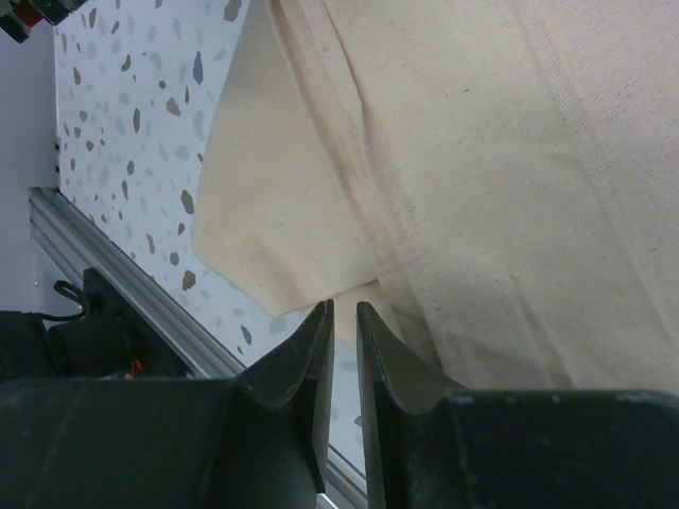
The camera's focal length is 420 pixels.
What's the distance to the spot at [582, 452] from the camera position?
roughly 1.2 inches
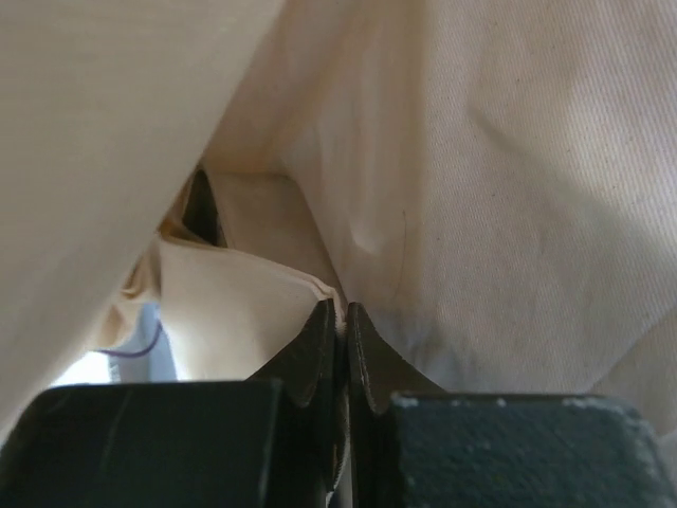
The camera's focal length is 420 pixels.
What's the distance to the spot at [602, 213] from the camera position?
roughly 3.3 inches
